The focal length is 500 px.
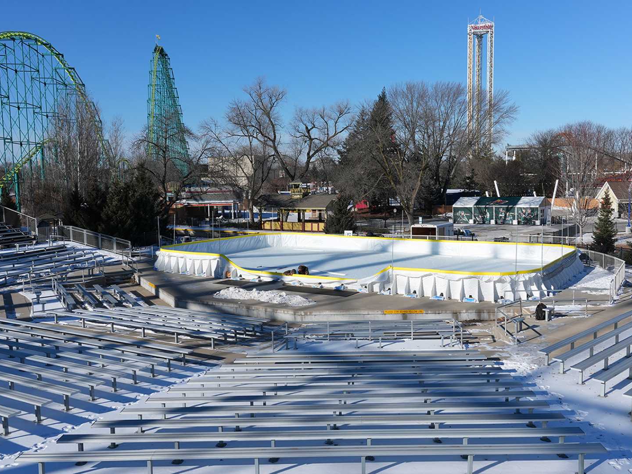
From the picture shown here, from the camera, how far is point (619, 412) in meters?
8.51

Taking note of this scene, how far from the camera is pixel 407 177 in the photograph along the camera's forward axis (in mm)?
55132

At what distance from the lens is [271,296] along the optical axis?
63.5 feet

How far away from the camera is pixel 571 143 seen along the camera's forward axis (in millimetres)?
51812

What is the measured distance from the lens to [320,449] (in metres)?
6.09

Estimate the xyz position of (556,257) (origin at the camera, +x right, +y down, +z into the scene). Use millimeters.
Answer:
(12045, 1043, 25443)

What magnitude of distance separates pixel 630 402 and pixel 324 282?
13539 millimetres

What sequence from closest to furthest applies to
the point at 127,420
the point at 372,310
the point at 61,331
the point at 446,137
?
the point at 127,420, the point at 61,331, the point at 372,310, the point at 446,137

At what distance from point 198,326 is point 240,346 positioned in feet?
4.61

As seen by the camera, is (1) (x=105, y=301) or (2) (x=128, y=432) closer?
(2) (x=128, y=432)

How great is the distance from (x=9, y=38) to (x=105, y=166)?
16036 millimetres

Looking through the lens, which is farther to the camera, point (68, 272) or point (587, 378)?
point (68, 272)

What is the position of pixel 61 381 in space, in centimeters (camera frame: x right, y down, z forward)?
(-491, 278, 955)

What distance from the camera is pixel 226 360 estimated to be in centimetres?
1244

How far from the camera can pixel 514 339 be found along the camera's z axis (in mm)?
13625

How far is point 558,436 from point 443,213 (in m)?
61.9

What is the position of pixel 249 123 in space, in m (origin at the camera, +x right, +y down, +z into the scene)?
(-7.59, -13.02, 57.35)

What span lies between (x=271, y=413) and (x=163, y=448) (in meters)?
1.86

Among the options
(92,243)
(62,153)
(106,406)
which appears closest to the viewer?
(106,406)

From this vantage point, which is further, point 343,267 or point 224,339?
point 343,267

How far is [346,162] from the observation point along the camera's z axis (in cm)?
6500

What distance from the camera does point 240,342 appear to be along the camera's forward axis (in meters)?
14.4

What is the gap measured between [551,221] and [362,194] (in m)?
21.0
